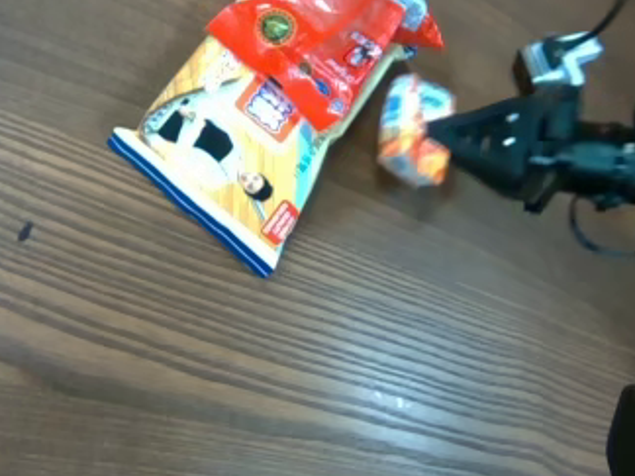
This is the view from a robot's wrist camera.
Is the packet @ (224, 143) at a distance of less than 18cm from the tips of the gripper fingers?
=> No
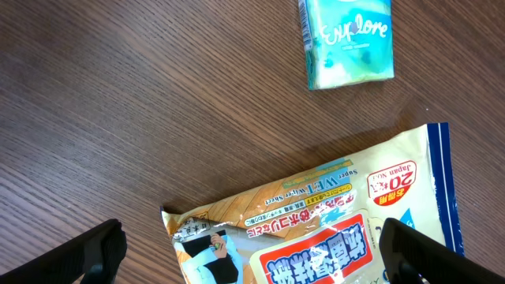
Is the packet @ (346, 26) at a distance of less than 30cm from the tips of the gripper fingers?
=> Yes
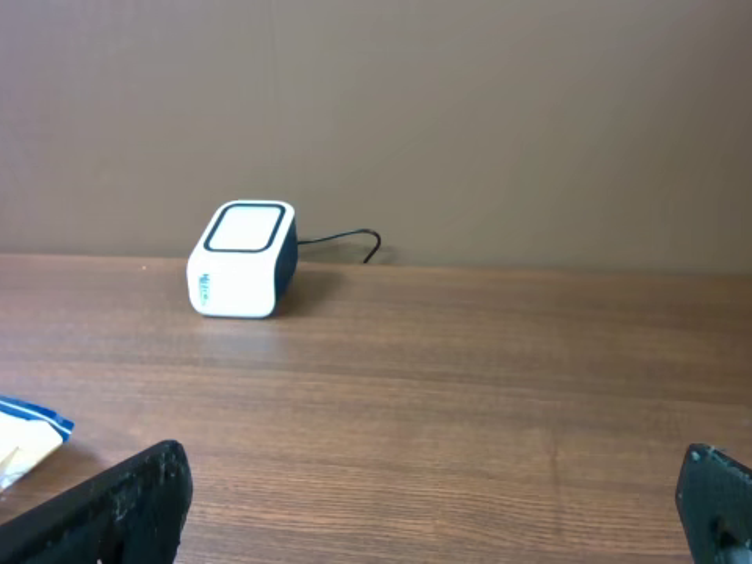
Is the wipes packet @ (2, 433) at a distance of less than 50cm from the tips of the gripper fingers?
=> Yes
